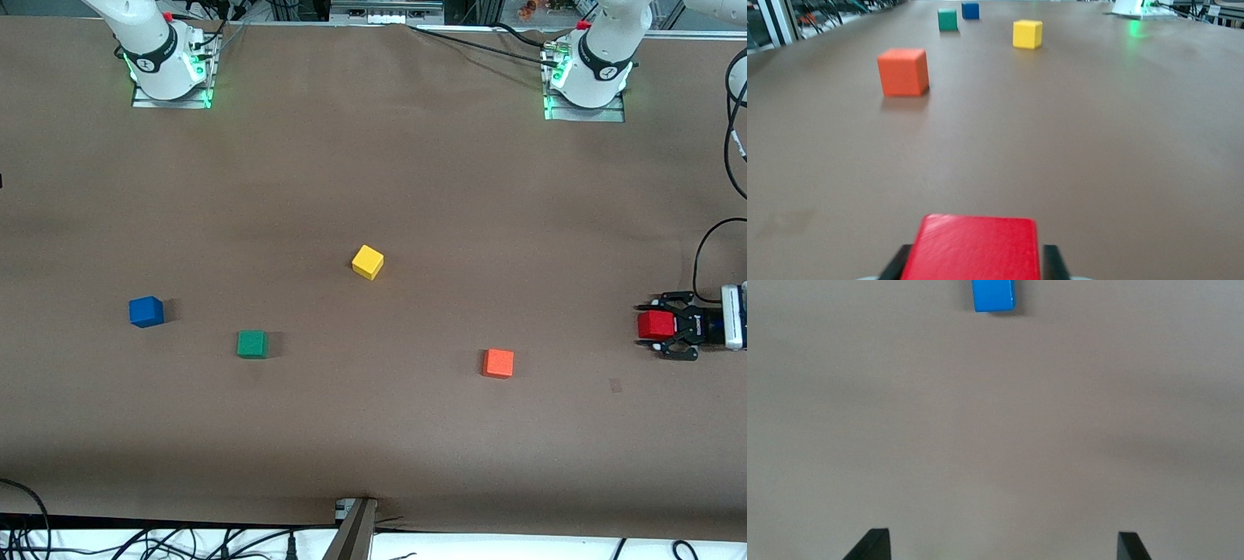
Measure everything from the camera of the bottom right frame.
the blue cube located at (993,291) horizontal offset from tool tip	3.7 centimetres to the left
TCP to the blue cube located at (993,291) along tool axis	34.9 centimetres
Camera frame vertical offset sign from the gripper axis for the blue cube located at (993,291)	Up
